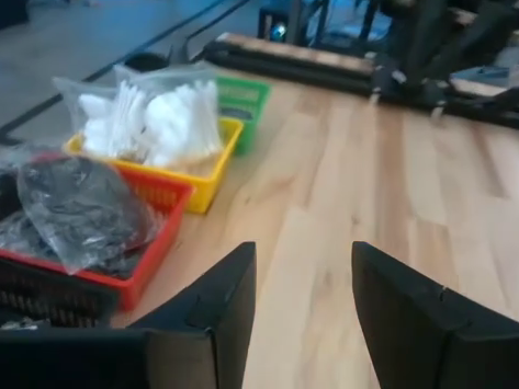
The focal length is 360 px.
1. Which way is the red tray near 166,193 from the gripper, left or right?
left
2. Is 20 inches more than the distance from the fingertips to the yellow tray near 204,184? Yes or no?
yes
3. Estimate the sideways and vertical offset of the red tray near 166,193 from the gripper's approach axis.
left: 4.4 inches, then down: 2.1 inches
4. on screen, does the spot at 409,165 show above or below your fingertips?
above
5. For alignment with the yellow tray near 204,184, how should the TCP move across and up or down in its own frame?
left: 3.0 inches, then down: 1.9 inches
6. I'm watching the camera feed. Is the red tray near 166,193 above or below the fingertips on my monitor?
above
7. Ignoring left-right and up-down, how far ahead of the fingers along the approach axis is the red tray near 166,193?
8.2 inches
